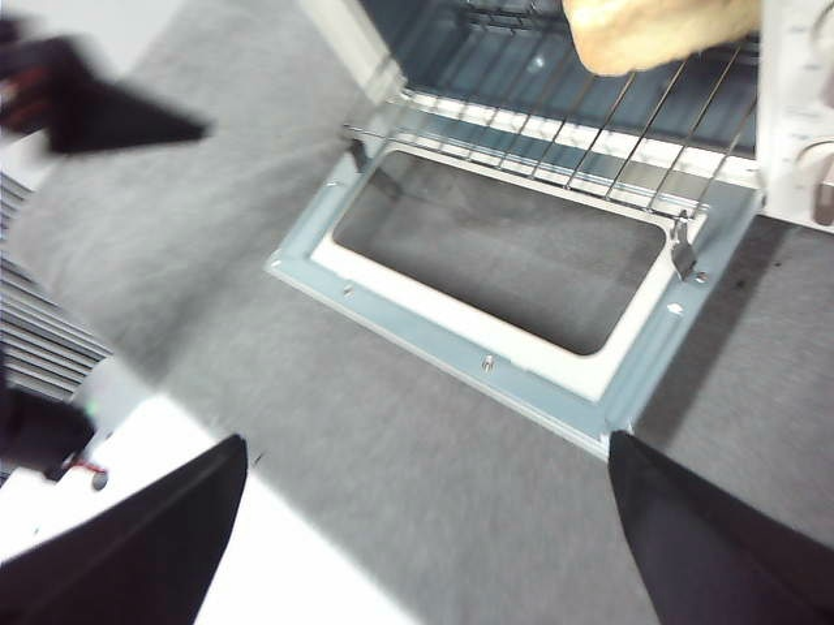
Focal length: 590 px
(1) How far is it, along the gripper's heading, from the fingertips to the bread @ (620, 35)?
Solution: 0.207 m
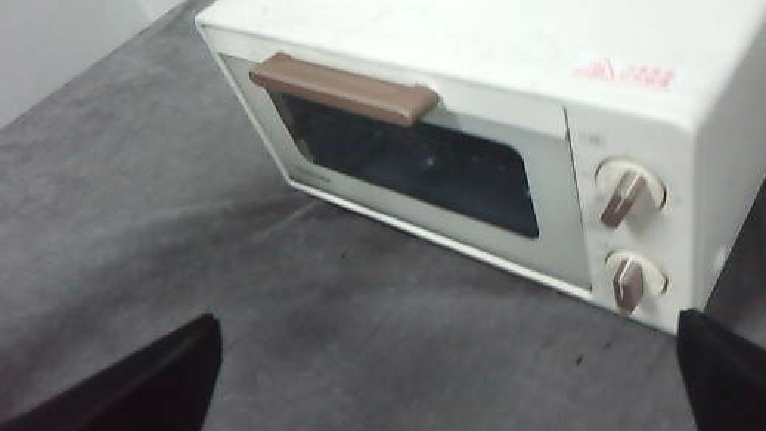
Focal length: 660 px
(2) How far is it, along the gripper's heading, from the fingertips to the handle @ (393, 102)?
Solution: 0.262 m
